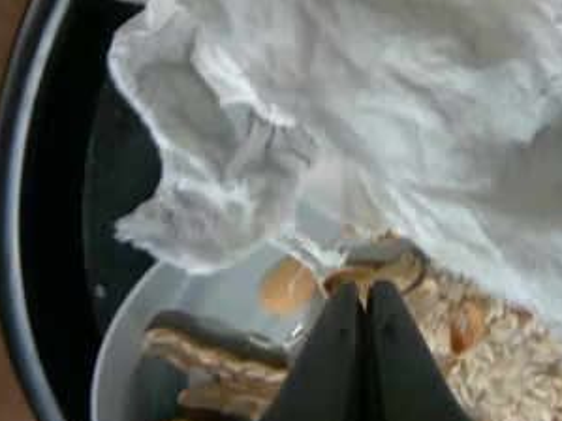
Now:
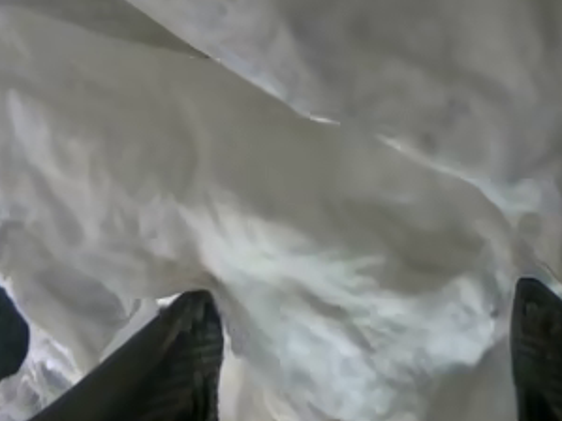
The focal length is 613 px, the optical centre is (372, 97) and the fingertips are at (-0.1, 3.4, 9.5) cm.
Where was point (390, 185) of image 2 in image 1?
out of view
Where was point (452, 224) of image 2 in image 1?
[504, 22]
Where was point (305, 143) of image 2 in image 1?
out of view
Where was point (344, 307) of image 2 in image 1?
[427, 85]
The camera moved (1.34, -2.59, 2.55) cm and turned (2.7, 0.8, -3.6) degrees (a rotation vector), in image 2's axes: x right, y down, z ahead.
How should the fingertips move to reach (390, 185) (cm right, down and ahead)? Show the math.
Same point in image 1: out of view, so can't triangulate
Depth ≈ 9.1 cm
Right of the camera = (x - centre x) × depth / focal length = (390 - 372) × 9.1 / 613 = 0.3 cm
Down from the camera = (y - centre y) × depth / focal length = (185 - 97) × 9.1 / 613 = 1.3 cm
From the fingertips = (right, down, depth) - fingertips = (0.3, 1.3, 9.1) - (-0.1, 3.4, 9.5) = (0.4, -2.1, -0.4) cm
Would closing now pinch that exact spot? no
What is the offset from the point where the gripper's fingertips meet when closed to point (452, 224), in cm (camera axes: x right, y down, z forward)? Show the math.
Same point in image 1: (504, 22)
Lens distortion: small
With the camera's turn undone = (504, 22) rotated by (-2.7, -0.8, 3.6) degrees = (498, 59)
Disparity in y = 59 - 224 = -165 px
Pixels from centre = 59 - 97 = -38 px
Depth = (focal length × move down - pixels from centre × move ahead) / disparity = (613 × (-2.59) - (-38) × 2.55) / (-165) = (-1587.67 - (-96.9)) / (-165) = -1490.77 / (-165) = 9.0 cm
Right of the camera = (x - centre x) × depth / focal length = (452 - 372) × 9.0 / 613 = 1.2 cm
Down from the camera = (y - centre y) × depth / focal length = (224 - 97) × 9.0 / 613 = 1.9 cm
From the fingertips = (right, down, depth) - fingertips = (1.2, 1.9, 9.0) - (-0.1, 3.4, 9.5) = (1.3, -1.5, -0.5) cm
Would closing now pinch that exact spot? maybe
